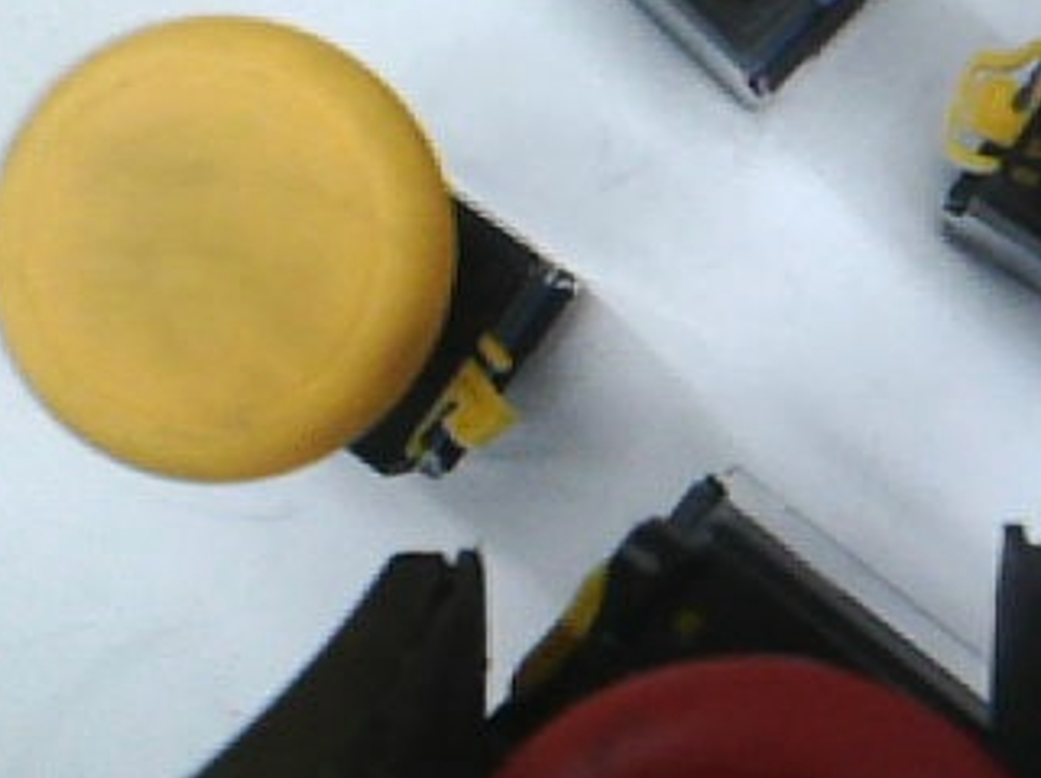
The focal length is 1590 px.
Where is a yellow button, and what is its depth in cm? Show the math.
Pixel: (225, 244)
Opposite edges: (222, 21), (222, 478)
Apparent size = 478 − 21 = 457 px
True size ≈ 3.7 cm
Distance from the camera = focal length × true size / apparent size = 1590 × 3.7 / 457 = 12.9 cm
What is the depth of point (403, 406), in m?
0.166
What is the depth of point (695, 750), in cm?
9.6
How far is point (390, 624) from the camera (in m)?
0.110
